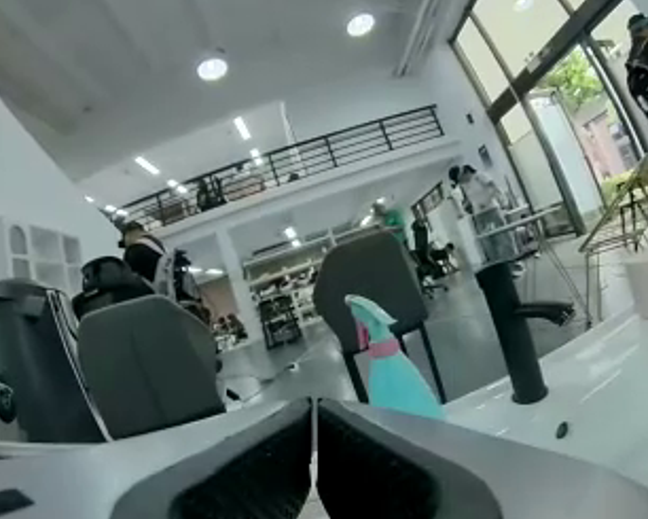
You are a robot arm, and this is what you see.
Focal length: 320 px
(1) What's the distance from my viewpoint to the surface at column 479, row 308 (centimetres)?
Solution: 274.3cm
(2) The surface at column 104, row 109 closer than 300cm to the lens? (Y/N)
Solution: N
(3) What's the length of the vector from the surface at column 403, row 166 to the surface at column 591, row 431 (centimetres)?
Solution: 637.8cm
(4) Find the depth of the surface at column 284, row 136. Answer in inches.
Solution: 269.5in
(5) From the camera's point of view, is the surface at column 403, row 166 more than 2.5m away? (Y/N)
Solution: Y
